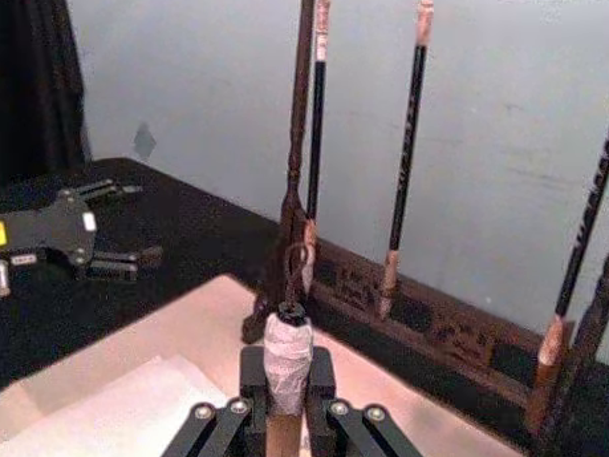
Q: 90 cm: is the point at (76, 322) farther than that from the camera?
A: no
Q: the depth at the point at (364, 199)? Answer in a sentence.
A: The estimated depth of the point at (364, 199) from the camera is 64 cm.
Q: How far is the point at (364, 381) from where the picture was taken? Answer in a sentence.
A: The point at (364, 381) has a depth from the camera of 48 cm.
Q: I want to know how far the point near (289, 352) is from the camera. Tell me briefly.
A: The camera depth at the point near (289, 352) is 15 cm.
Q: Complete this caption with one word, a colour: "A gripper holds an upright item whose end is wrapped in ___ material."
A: White
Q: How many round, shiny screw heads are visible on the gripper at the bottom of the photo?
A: Four screw heads
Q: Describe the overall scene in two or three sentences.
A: A black gripper holds an upright item with a pale wrapped end and a small loop at its tip. Behind it, slender dark-shafted sticks hang along a carved brown wooden frame in front of a pale wall. A pale board and paper lie on a black surface, with another dark mechanical device at the left.
